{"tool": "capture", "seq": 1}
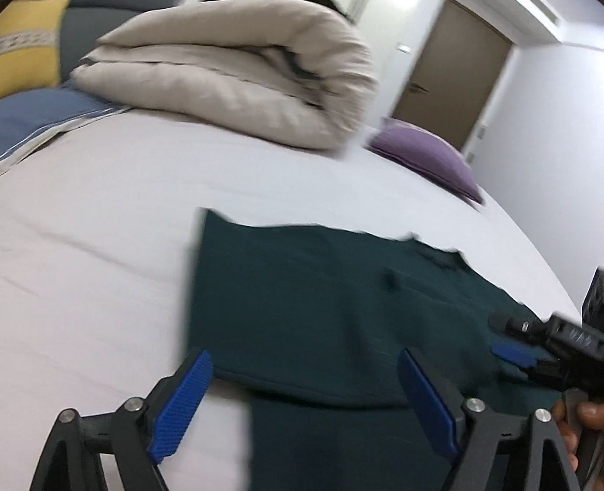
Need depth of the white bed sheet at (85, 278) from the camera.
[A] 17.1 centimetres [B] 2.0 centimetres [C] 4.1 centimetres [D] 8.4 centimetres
A
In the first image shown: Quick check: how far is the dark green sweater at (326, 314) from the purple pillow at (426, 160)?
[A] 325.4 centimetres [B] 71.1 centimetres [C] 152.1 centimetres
B
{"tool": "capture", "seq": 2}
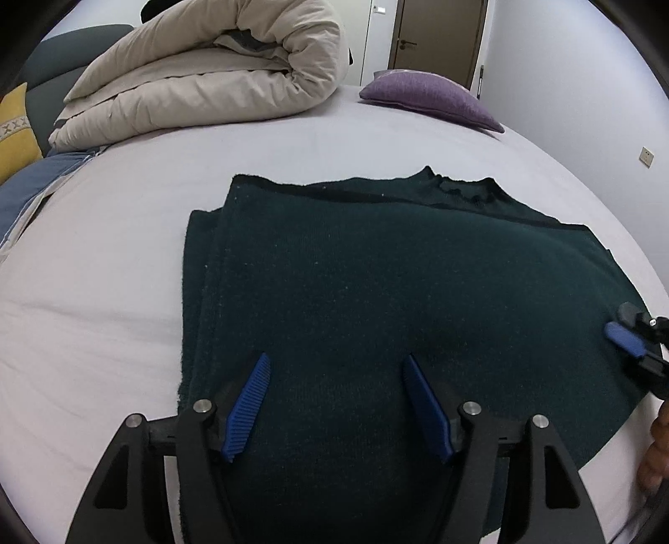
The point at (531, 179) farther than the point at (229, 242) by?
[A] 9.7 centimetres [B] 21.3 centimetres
B
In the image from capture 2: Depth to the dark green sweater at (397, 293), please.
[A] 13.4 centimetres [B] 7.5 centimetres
A
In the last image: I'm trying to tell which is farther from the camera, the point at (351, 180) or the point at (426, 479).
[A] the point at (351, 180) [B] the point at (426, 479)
A
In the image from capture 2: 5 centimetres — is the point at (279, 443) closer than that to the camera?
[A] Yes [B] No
B
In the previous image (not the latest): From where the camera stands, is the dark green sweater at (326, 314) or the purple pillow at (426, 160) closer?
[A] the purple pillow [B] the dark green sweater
B
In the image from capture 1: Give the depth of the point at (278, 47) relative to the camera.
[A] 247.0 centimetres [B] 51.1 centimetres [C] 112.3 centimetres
B
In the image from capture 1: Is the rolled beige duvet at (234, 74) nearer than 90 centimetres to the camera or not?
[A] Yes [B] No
A
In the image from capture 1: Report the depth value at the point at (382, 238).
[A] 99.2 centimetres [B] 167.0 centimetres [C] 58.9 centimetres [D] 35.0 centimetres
D
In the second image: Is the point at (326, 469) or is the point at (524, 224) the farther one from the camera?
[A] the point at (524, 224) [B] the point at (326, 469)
A
